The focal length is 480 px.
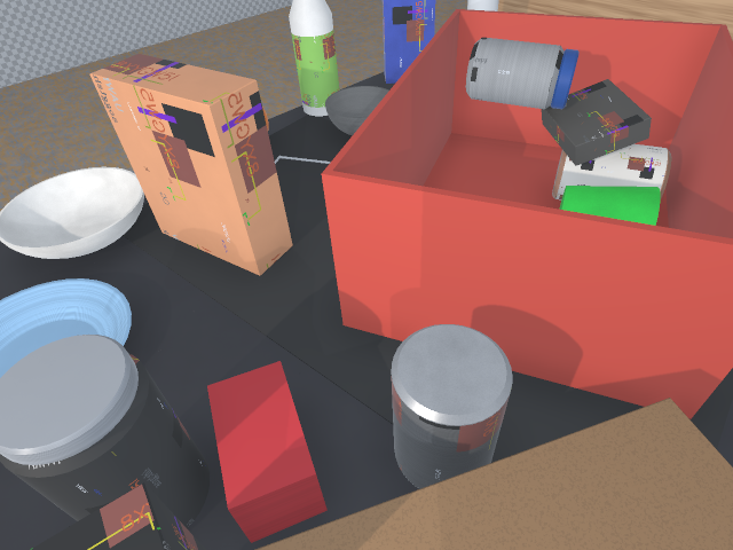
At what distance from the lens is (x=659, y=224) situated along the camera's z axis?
0.539m

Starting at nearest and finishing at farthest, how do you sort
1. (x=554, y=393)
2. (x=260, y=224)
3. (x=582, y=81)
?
(x=554, y=393)
(x=260, y=224)
(x=582, y=81)

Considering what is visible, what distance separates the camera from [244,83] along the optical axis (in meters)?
0.416

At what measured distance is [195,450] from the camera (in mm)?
339

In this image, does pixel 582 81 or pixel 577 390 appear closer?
pixel 577 390

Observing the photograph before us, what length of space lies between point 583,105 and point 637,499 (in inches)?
16.70

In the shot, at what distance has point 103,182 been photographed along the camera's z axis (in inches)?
24.64

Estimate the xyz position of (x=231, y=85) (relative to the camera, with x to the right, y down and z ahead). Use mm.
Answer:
(-116, -163, 414)

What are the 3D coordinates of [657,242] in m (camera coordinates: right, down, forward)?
(0.175, -0.020, 0.284)

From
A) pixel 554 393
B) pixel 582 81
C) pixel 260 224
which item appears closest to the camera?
pixel 554 393

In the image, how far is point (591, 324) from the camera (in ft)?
1.136

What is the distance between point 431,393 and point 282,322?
0.748 feet

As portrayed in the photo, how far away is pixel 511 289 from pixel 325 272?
0.226m

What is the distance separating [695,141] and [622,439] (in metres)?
0.396

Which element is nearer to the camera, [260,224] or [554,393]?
[554,393]

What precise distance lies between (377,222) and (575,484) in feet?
0.690

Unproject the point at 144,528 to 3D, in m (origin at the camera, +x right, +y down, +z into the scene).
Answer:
(-0.083, 0.095, 0.181)

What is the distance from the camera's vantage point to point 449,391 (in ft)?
0.918

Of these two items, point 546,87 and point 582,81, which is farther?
point 582,81

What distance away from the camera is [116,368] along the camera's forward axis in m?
0.262

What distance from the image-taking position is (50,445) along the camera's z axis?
0.232 m

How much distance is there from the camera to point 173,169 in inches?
18.83

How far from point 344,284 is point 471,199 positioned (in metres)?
0.152
